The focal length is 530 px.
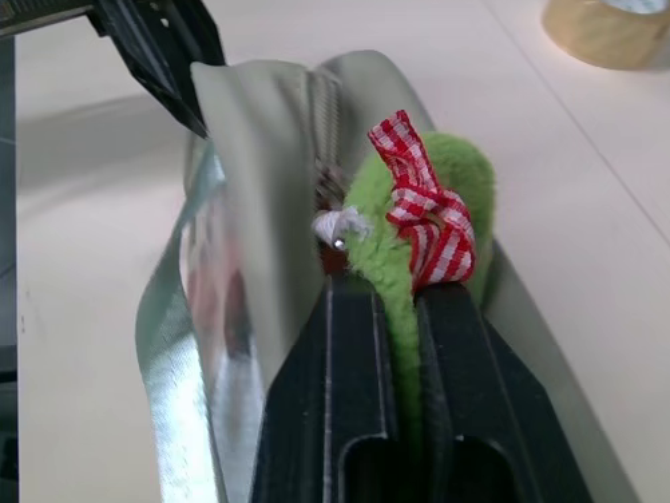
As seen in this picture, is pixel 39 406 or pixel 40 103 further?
pixel 40 103

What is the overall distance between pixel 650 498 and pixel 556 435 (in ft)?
0.780

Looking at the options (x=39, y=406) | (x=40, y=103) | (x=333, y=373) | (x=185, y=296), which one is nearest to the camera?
(x=333, y=373)

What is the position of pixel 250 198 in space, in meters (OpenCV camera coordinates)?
(-0.019, -0.012, 0.122)

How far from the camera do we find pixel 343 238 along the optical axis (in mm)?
96

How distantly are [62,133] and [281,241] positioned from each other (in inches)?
11.13

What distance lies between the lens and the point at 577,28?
0.414 metres

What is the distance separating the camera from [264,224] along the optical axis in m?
0.117

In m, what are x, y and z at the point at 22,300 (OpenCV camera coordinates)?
(-0.164, 0.025, 0.276)

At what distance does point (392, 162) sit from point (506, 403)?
0.131 ft

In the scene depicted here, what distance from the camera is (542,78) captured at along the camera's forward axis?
1.326 ft

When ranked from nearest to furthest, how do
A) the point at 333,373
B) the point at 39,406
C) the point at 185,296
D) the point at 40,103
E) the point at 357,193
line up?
the point at 333,373
the point at 357,193
the point at 185,296
the point at 39,406
the point at 40,103

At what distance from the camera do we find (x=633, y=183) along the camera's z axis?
34.9cm

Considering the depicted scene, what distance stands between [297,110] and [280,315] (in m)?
0.063

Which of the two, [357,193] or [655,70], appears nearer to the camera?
[357,193]

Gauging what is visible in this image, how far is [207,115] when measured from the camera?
144mm

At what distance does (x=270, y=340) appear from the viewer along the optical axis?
0.107 meters

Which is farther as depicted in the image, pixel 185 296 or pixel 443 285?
pixel 185 296

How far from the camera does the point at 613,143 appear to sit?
36.9 centimetres

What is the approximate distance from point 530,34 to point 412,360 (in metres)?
0.438

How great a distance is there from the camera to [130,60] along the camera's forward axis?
0.607 ft

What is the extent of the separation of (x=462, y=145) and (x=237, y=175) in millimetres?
59

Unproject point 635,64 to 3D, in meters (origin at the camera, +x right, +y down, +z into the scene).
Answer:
(0.242, -0.150, 0.416)
